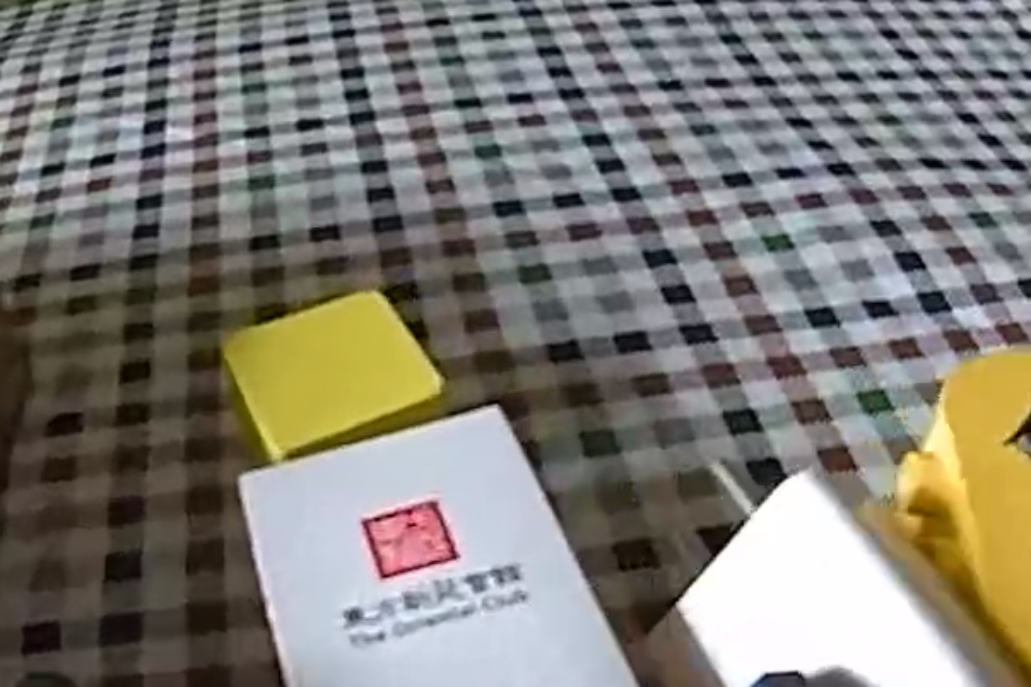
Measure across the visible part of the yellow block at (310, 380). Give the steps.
True span ≈ 3.0 cm
Edge pixels: (235, 404), (421, 346)
Span in pixels = √((421 − 235)² + (404 − 346)²) = 195 px
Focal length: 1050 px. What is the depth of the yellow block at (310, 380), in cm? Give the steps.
Distance from the camera = focal length × true span ÷ span in pixels = 1050 × 3.0 ÷ 195 = 16.2 cm
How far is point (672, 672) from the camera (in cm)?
13.5
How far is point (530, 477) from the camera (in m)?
0.14
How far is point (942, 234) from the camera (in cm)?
21.1
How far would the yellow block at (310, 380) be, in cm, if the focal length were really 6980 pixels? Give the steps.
Distance from the camera = focal length × true span ÷ span in pixels = 6980 × 3.0 ÷ 195 = 107.4 cm
